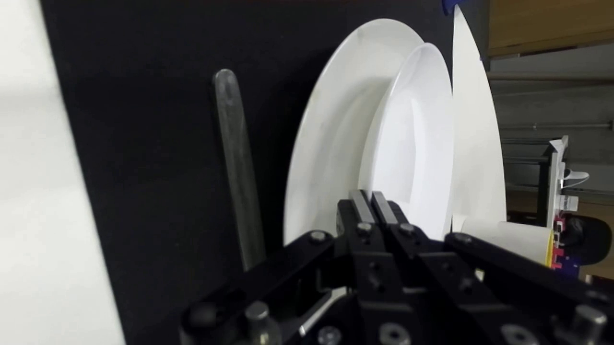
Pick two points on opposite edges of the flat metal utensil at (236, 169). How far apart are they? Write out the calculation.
Physical span ≈ 1.4 cm
Edge pixels: (226, 171), (253, 167)
Span in pixels = √((253 − 226)² + (171 − 167)²) = 27 px
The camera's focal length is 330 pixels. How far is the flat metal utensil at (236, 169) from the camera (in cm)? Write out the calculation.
Depth = focal length × physical span ÷ span in pixels = 330 × 1.4 ÷ 27 = 17.1 cm
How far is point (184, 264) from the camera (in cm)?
14.1
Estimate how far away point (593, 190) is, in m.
2.723
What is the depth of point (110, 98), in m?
0.115
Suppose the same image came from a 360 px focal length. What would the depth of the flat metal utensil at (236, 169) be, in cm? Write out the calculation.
Depth = focal length × physical span ÷ span in pixels = 360 × 1.4 ÷ 27 = 18.7 cm
